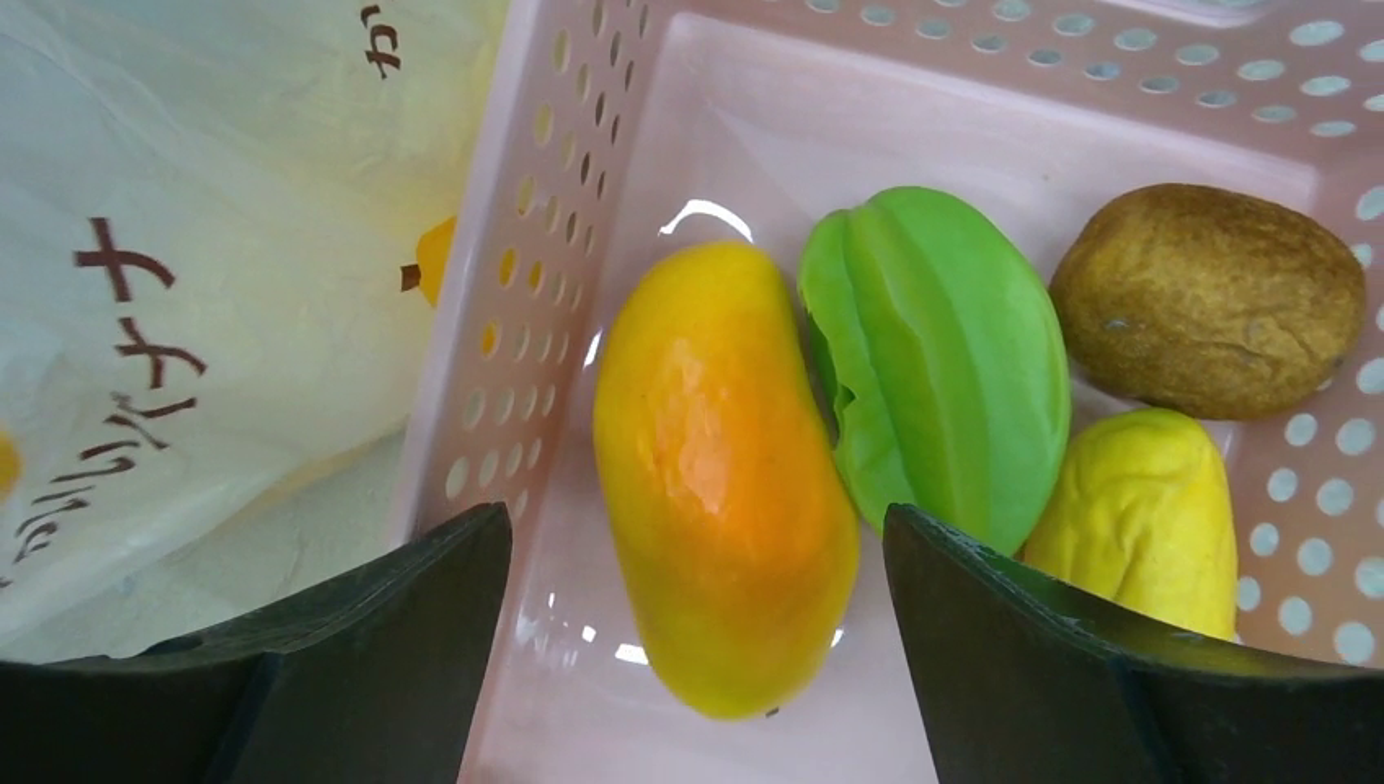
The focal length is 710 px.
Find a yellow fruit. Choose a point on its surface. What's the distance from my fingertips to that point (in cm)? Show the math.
Where the fingertips would meet: pixel (696, 527), depth ≈ 14.8 cm
Yellow fruit: pixel (728, 502), depth ≈ 15.9 cm
Ahead = object depth - fingertip depth = 15.9 - 14.8 = 1.1 cm
Right of the fingertips ≈ 0.7 cm
Down from the fingertips ≈ -0.4 cm
Total distance = √(ahead² + right² + down²) = √(1.1² + 0.7² + (-0.4)²) = 1.4 cm
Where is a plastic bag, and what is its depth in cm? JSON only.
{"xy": [271, 366], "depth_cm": 10.7}
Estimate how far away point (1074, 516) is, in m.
0.178
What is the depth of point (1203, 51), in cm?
16.5
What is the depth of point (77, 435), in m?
0.082
